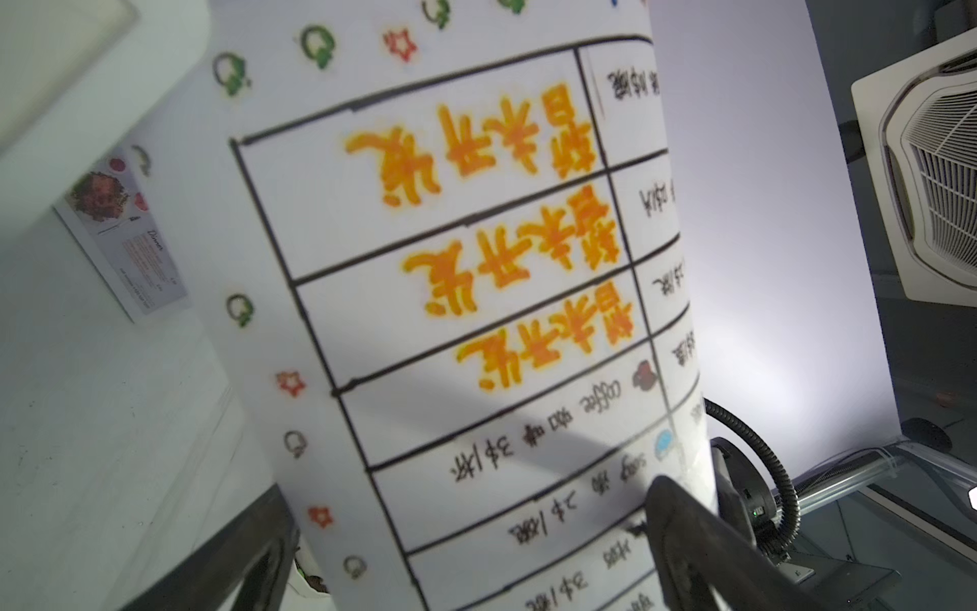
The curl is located 6.1 cm from the end effector's fingertips.
